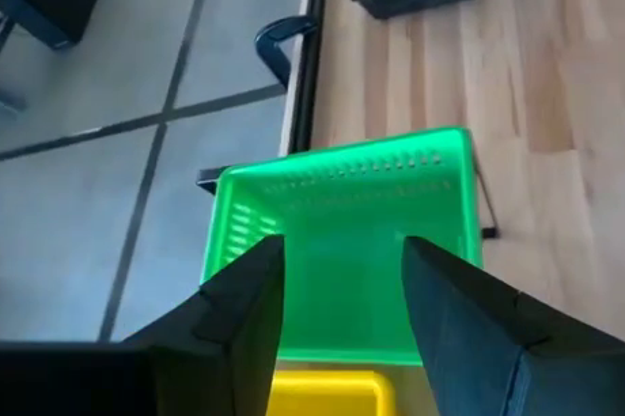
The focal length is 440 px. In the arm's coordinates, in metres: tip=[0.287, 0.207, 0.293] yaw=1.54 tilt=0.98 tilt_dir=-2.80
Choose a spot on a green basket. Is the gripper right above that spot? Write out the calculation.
Green basket: at (345, 197)
Spot straight below the gripper: (512, 383)
Offset right in the image ≈ -0.062 m
Offset up in the image ≈ 0.100 m
Image right, in the arm's axes = (cos(yaw), sin(yaw)) = (cos(1.54), sin(1.54)) = (0.031, 1.000)
Image up, in the arm's axes = (-sin(yaw), cos(yaw)) = (-1.000, 0.031)
Move = offset right × image right + offset up × image up = -0.062 × (0.031, 1.000) + 0.100 × (-1.000, 0.031) = (-0.102, -0.059) m
New position = tip + move = (0.287, 0.207) + (-0.102, -0.059) = (0.185, 0.148) m
Distance to move = √((-0.102)² + (-0.059)²) = 0.118 m
Lined up (within 0.02 m)? 0.118 ≥ 0.02, so no
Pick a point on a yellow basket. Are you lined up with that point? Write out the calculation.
Yellow basket: at (315, 394)
Spot straight below the gripper: (512, 383)
Offset right in the image ≈ -0.082 m
Offset up in the image ≈ -0.017 m
Image right, in the arm's axes = (cos(yaw), sin(yaw)) = (cos(1.54), sin(1.54)) = (0.031, 1.000)
Image up, in the arm's axes = (-sin(yaw), cos(yaw)) = (-1.000, 0.031)
Move = offset right × image right + offset up × image up = -0.082 × (0.031, 1.000) + (-0.017) × (-1.000, 0.031) = (0.014, -0.083) m
New position = tip + move = (0.287, 0.207) + (0.014, -0.083) = (0.301, 0.124) m
Distance to move = √(0.014² + (-0.083)²) = 0.084 m
Lined up (within 0.02 m)? 0.084 ≥ 0.02, so no
